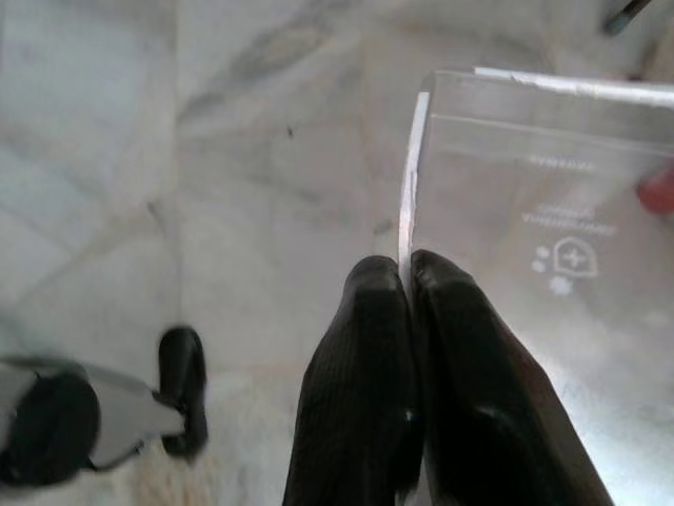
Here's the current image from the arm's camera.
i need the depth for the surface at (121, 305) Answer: Around 27.9 in.
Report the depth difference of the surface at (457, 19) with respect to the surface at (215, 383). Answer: Around 4.6 in.
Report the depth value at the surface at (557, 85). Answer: Around 4.9 in.
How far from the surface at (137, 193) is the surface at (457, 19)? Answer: Around 26.3 in.
